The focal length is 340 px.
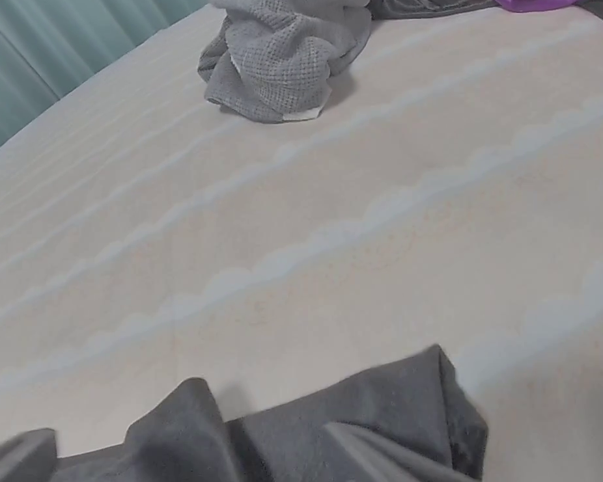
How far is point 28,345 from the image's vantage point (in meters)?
0.167

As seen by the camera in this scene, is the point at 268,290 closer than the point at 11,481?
No

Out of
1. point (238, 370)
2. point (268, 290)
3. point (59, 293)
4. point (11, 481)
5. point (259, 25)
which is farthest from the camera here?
point (259, 25)

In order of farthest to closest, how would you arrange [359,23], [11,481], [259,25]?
[359,23] → [259,25] → [11,481]

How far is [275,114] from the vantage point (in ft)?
0.765

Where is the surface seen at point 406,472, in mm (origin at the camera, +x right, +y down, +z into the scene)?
(27, 50, 69)

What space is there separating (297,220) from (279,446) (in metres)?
0.105

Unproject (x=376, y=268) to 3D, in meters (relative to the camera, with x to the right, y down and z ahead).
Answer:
(0.030, 0.011, 0.141)

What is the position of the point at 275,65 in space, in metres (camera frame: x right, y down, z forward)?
(-0.011, -0.111, 0.206)

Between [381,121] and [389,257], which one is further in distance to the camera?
[381,121]

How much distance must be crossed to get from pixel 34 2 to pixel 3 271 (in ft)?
4.482

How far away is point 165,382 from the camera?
0.129 m

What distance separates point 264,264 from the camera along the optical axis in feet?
0.520

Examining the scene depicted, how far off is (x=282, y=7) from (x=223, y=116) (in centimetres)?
10.2

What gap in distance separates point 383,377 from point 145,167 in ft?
0.826

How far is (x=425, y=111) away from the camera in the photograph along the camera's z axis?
0.198 metres

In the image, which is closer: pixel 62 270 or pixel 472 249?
pixel 472 249

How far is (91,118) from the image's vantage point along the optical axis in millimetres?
495

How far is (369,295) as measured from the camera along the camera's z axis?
0.133m

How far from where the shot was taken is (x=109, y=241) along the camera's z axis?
0.212 meters

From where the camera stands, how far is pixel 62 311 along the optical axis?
179 millimetres

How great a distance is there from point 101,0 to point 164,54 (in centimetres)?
82.3

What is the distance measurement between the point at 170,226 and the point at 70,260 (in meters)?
0.097
